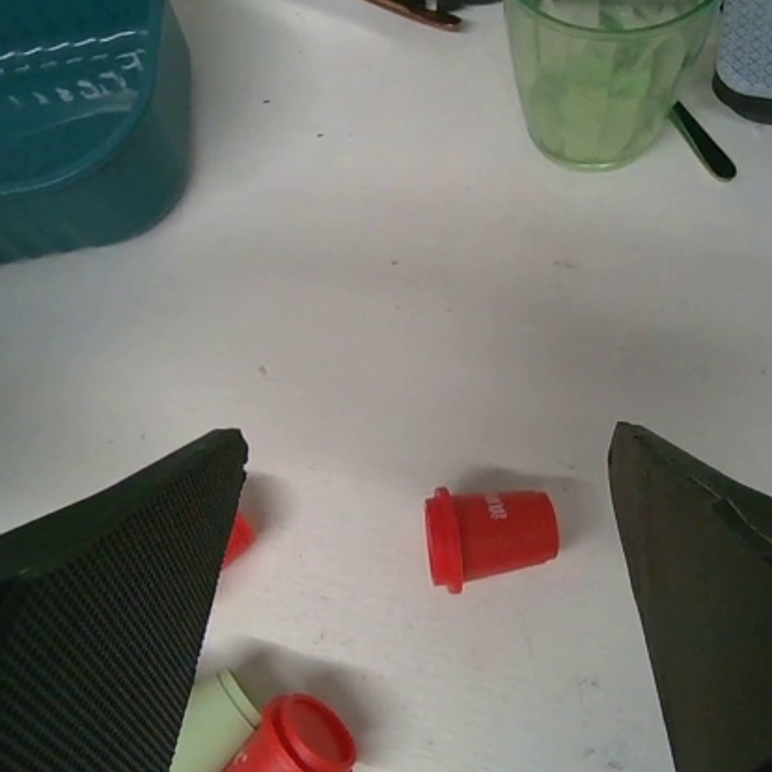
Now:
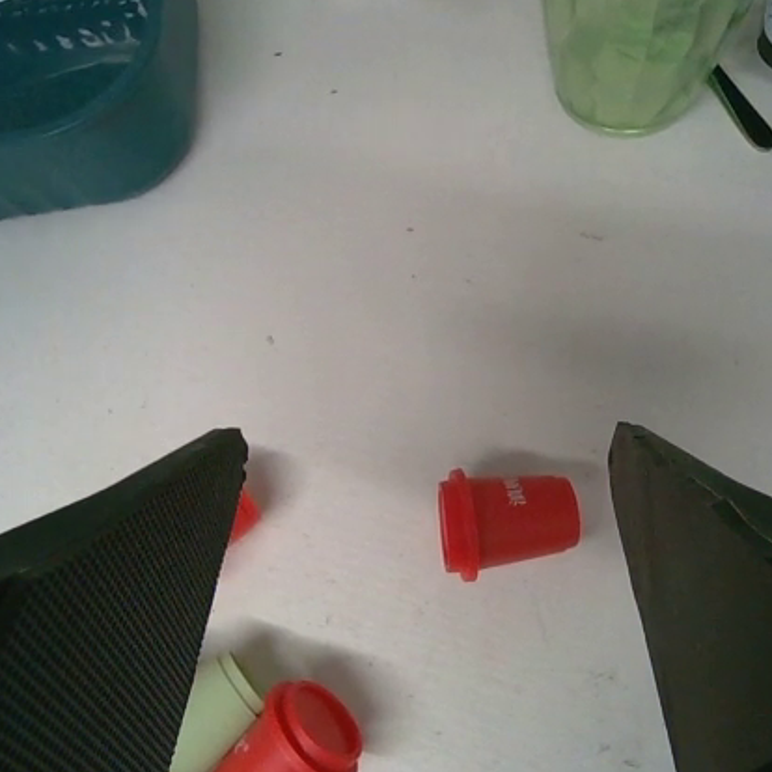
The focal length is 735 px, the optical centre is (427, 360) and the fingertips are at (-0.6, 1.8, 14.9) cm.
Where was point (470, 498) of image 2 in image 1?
[454, 515]
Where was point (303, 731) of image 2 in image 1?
[299, 741]
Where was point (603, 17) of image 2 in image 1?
[565, 64]
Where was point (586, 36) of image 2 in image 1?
[552, 81]
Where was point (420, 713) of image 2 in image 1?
[412, 723]
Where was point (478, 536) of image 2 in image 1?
[462, 550]
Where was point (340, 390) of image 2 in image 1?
[330, 416]
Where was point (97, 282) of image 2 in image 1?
[97, 320]
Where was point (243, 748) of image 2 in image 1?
[242, 759]
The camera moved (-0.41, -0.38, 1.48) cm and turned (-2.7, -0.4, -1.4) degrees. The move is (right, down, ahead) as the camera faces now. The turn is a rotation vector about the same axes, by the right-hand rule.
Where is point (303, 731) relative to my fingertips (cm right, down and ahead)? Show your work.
Same point in image 1: (299, 741)
Lens distortion: small
With the camera's turn undone = (299, 741) rotated by (2.7, 0.4, 1.4) degrees = (298, 695)
Parallax in y = 695 − 731 = -36 px
Pixels from centre = 695 − 360 = 335 px
Depth = (focal length × move down − pixels from centre × move ahead) / parallax = (735 × (-0.38) − 335 × 1.48) / (-36) = (-279.3 − 495.8) / (-36) = -775.1 / (-36) = 21.5 cm
Right of the camera ≈ -3.7 cm
Down from the camera ≈ 11.0 cm
Offset = (right, down, depth) − fingertips = (-3.7, 11.0, 21.5) − (-0.6, 1.8, 14.9) = (-3.1, 9.2, 6.6) cm
Would closing now pinch that exact spot? no
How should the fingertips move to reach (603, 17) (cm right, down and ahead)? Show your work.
Same point in image 1: (565, 64)
Lens distortion: small
With the camera's turn undone = (565, 64) rotated by (2.7, 0.4, 1.4) degrees = (581, 26)
Parallax in x = 581 − 603 = -22 px
Pixels from centre = 581 − 427 = 154 px
Depth = (focal length × move right − pixels from centre × move ahead) / parallax = (735 × (-0.41) − 154 × 1.48) / (-22) = (-301.35 − 227.92) / (-22) = -529.27 / (-22) = 24.1 cm
Right of the camera = (x − centre x) × depth / focal length = (603 − 427) × 24.1 / 735 = 5.8 cm
Down from the camera = (y − centre y) × depth / focal length = (17 − 360) × 24.1 / 735 = -11.2 cm
Offset = (right, down, depth) − fingertips = (5.8, -11.2, 24.1) − (-0.6, 1.8, 14.9) = (6.4, -13.0, 9.2) cm
Would closing now pinch that exact spot? no
